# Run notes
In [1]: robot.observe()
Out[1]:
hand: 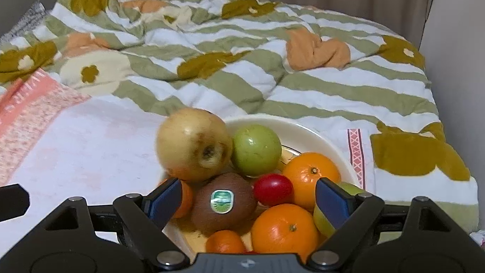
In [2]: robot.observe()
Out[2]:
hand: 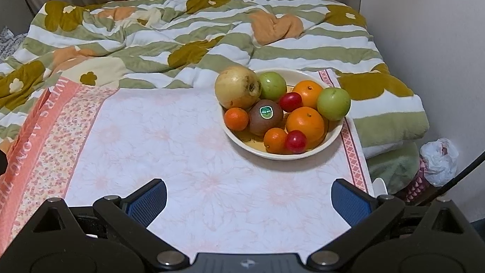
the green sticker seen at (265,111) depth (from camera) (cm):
39
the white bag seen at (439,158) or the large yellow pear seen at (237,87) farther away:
white bag
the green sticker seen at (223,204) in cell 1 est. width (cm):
2
